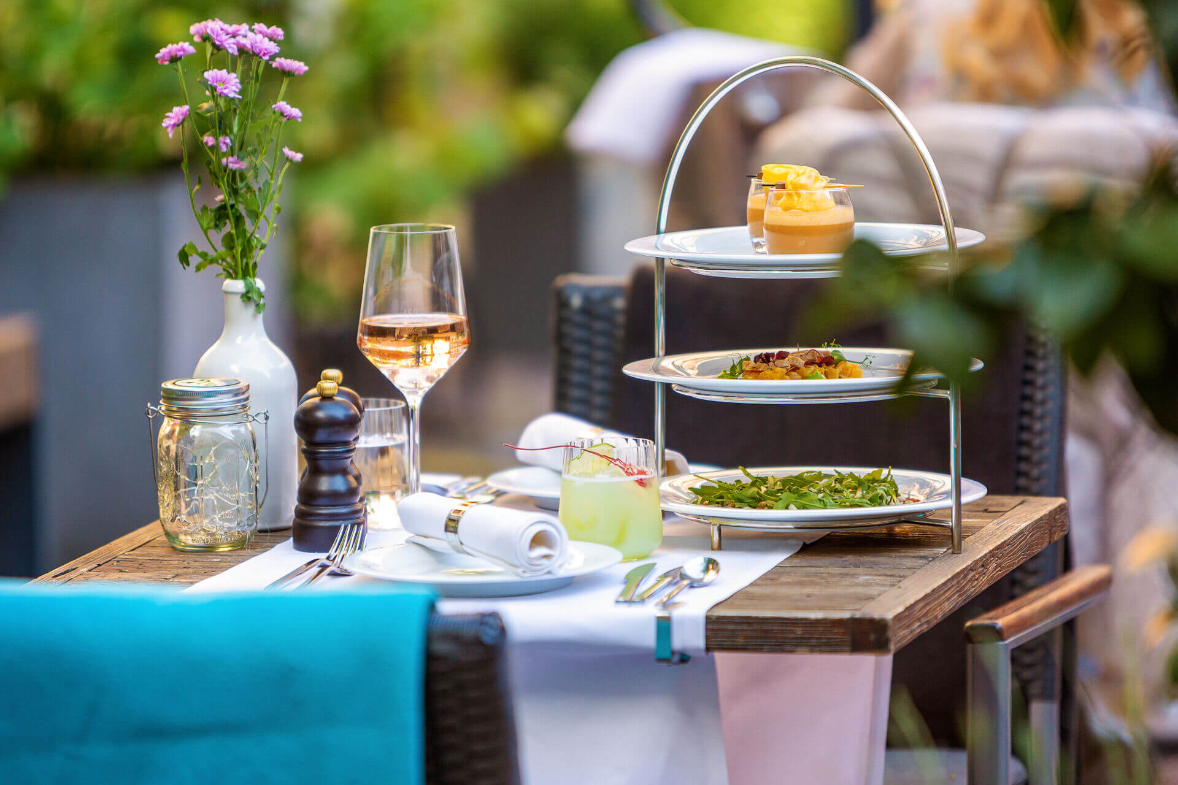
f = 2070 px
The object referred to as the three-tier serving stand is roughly 0.35 metres long.
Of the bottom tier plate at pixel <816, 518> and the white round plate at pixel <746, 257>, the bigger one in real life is the white round plate.
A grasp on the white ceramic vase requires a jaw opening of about 0.08 metres.
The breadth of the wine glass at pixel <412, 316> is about 0.08 metres.
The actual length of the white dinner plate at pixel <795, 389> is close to 0.26 metres.
